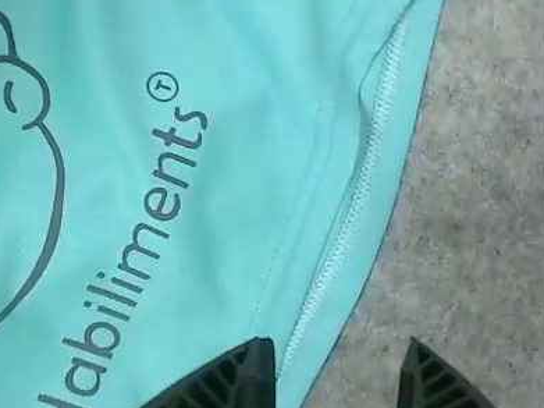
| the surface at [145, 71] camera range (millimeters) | 247 |
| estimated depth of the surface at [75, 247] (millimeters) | 244 |
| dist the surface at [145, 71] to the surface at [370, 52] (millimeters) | 89 |
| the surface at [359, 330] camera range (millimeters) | 256 |
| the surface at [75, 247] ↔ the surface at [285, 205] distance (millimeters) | 82 |
